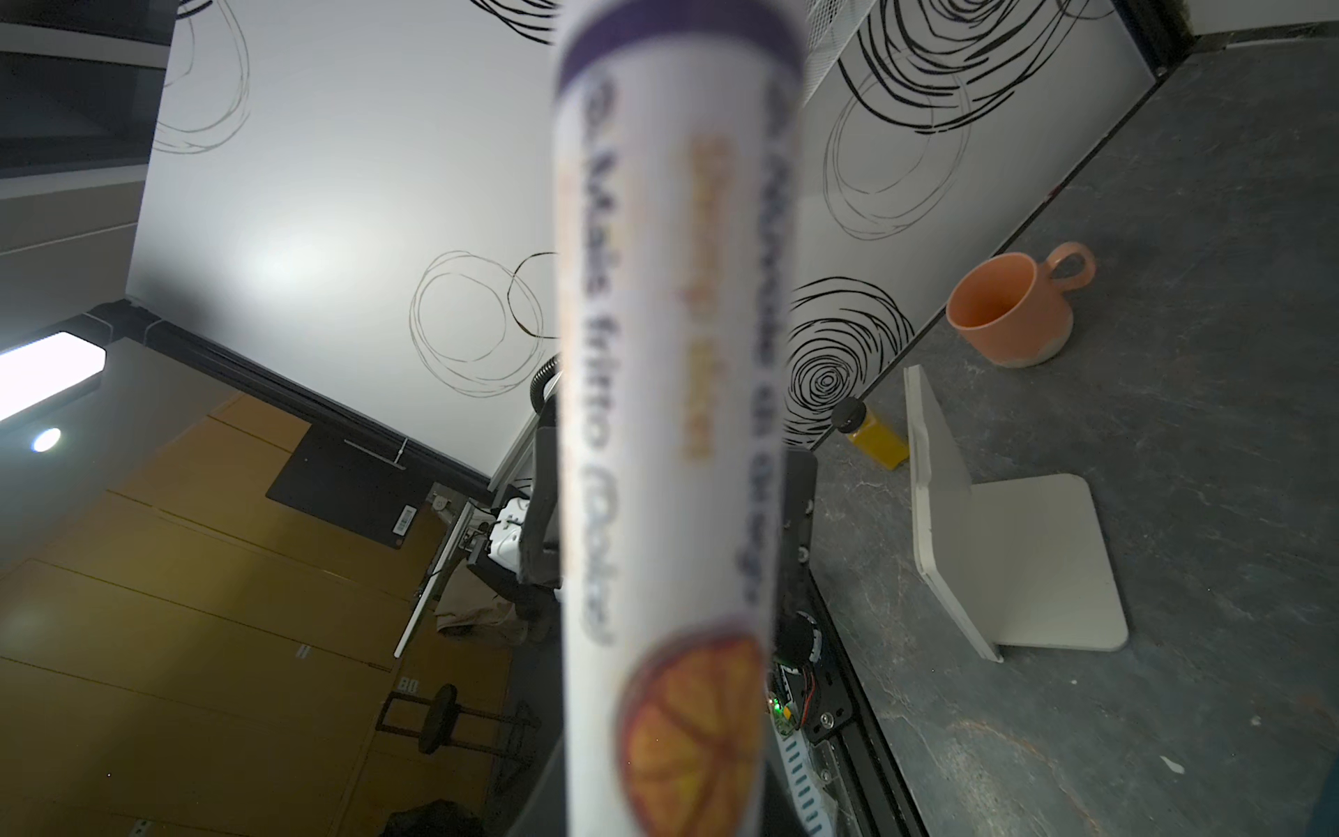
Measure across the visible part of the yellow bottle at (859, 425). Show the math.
Actual size: about 11.3 cm
Opposite edges: (837, 404), (900, 463)
Apparent size = sqrt((900 - 837)^2 + (463 - 404)^2) = 86 px
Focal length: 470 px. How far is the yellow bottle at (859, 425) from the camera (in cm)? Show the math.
Distance = focal length * actual size / apparent size = 470 * 11.3 / 86 = 61.8 cm
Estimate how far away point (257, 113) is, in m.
0.55
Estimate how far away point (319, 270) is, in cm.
64.0
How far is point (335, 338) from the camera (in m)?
0.69
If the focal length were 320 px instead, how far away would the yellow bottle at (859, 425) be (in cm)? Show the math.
Distance = focal length * actual size / apparent size = 320 * 11.3 / 86 = 42.0 cm
